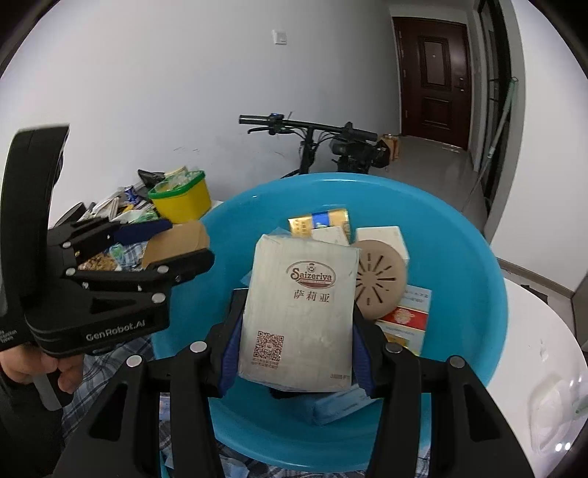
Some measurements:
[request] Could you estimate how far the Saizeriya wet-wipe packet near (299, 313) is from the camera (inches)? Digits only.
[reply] 3.9
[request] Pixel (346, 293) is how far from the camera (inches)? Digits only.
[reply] 4.0
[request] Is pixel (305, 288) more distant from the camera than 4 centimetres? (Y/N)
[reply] Y.
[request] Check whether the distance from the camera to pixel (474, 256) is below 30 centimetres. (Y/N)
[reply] Y.
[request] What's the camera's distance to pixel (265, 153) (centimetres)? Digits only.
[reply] 107.1
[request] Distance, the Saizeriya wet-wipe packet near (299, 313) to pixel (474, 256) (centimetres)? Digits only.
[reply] 19.1
